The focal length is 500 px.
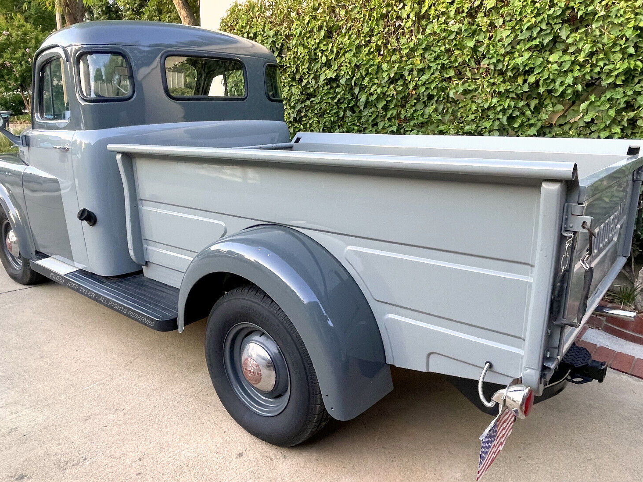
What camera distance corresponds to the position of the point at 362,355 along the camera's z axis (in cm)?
189

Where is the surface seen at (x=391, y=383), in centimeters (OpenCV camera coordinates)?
(28, 58, 203)

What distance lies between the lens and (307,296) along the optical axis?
6.18 ft

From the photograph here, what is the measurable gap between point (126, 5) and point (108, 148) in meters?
15.6

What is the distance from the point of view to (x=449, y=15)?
4.03 m

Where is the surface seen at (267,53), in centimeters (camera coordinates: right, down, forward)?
(-44, -154, 408)

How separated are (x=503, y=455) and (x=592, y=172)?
4.96 feet

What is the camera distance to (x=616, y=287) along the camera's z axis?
145 inches

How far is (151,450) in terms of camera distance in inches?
90.5

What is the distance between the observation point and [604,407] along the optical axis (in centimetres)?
268

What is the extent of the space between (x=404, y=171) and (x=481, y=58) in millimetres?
2753

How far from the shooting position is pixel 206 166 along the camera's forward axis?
244 centimetres

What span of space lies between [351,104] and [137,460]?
3.85 meters

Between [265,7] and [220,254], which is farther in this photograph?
[265,7]

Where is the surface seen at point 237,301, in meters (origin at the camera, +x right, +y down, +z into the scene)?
(-0.38, 0.27, 2.22)

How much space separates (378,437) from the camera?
2.40 meters

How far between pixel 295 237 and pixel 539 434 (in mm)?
1551

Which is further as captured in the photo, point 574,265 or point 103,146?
point 103,146

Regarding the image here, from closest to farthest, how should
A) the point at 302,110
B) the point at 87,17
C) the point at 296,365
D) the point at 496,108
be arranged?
1. the point at 296,365
2. the point at 496,108
3. the point at 302,110
4. the point at 87,17

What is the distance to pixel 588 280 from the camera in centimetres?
169

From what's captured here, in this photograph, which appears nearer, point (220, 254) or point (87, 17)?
point (220, 254)

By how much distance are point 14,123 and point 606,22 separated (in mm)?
16378

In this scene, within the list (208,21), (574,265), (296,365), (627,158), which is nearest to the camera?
(574,265)
